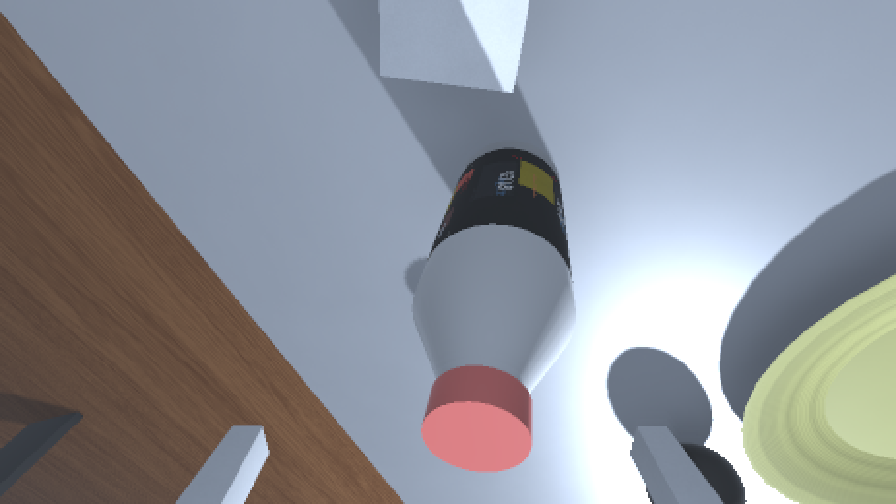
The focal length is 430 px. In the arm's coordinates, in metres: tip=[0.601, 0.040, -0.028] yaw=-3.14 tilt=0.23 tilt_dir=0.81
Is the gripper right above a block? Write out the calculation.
Block: pixel (454, 6)
Going straight down, the gripper lands at: (450, 431)
Gap right in the picture: about -0.017 m
Gap up in the picture: about 0.090 m
Picture right, in the arm's axes = (cos(yaw), sin(yaw)) = (cos(-3.14), sin(-3.14)) = (-1.000, -0.002)
Picture up, in the arm's axes = (-sin(yaw), cos(yaw)) = (0.002, -1.000)
Move = gap right * picture right + gap up * picture up = -0.017 * (-1.000, -0.002) + 0.090 * (0.002, -1.000) = (0.017, -0.090) m
New position = tip + move = (0.601, 0.040) + (0.017, -0.090) = (0.618, -0.050) m
Length of the move = sqrt(0.017^2 + (-0.090)^2) = 0.092 m
Lined up (within 0.02 m)? 0.092 >= 0.02, so no
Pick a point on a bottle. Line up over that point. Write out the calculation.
Bottle: pixel (495, 307)
Going straight down, the gripper lands at: (450, 431)
Gap right in the picture: about 0.009 m
Gap up in the picture: about 0.018 m
Picture right, in the arm's axes = (cos(yaw), sin(yaw)) = (cos(-3.14), sin(-3.14)) = (-1.000, -0.002)
Picture up, in the arm's axes = (-sin(yaw), cos(yaw)) = (0.002, -1.000)
Move = gap right * picture right + gap up * picture up = 0.009 * (-1.000, -0.002) + 0.018 * (0.002, -1.000) = (-0.009, -0.018) m
New position = tip + move = (0.601, 0.040) + (-0.009, -0.018) = (0.592, 0.022) m
Length of the move = sqrt((-0.009)^2 + (-0.018)^2) = 0.02012 m
Lined up to begin with (within 0.02 m)? 0.02012 >= 0.02, so no
